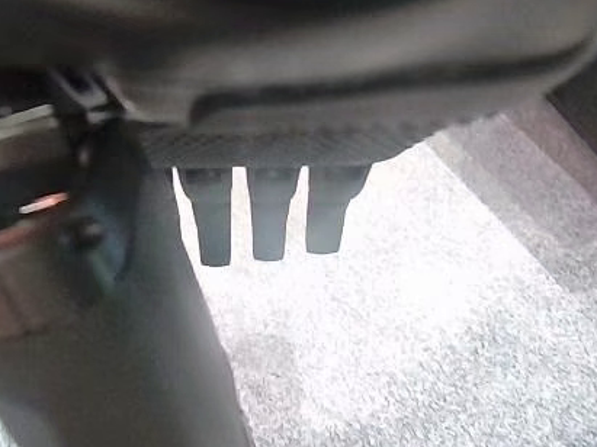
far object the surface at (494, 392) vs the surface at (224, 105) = The surface at (494, 392)
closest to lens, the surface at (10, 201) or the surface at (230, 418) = The surface at (10, 201)
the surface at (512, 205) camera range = 70.1 centimetres
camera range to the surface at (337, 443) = 53.0 centimetres
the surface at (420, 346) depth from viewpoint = 59.5 centimetres
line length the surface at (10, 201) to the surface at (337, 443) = 56.1 centimetres
